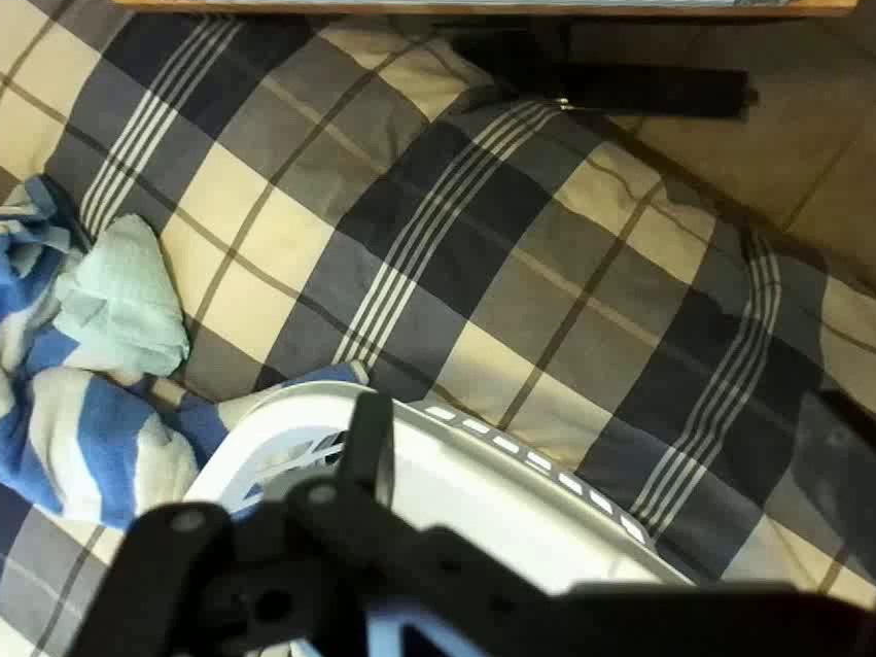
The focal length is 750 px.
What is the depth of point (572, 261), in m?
0.70
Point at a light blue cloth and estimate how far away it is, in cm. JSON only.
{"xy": [120, 313], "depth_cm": 74.0}
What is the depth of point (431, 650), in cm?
8.8
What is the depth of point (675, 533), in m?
0.69
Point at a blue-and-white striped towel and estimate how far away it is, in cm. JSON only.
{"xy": [57, 426], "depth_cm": 74.7}
